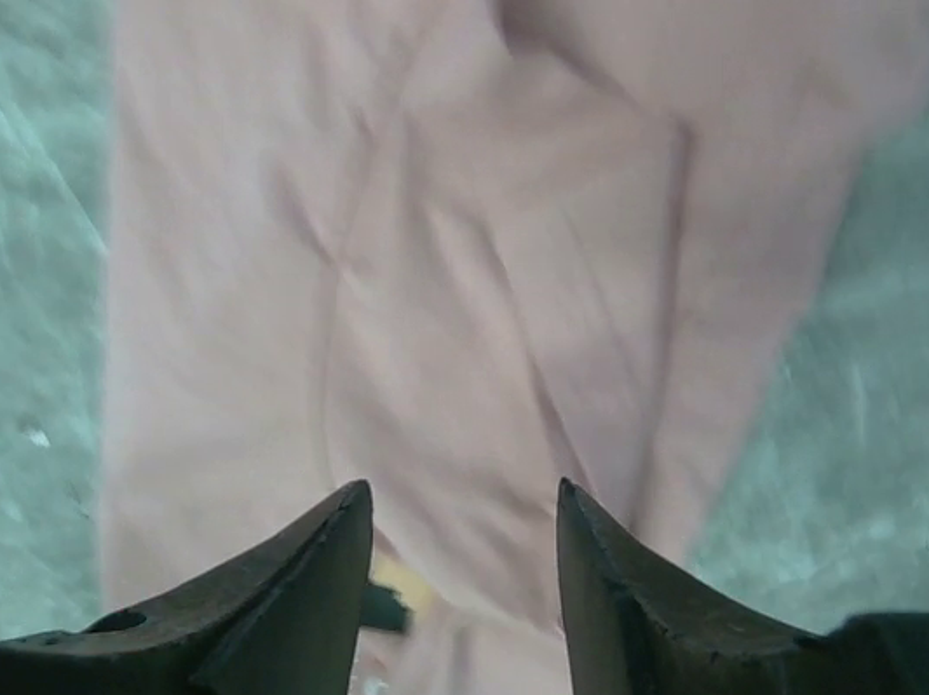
Q: How far is the pink cloth at x=459, y=253 from where the picture was taken? Reply in plain English.
A: In camera coordinates, the pink cloth at x=459, y=253 has a depth of 23.7 cm.
Q: how far left or right do the fingers have to go to be in line with the pink cloth at x=459, y=253
Reply in plain English.
A: To be in line with the pink cloth at x=459, y=253, the fingertips should slide 0.5 cm left.
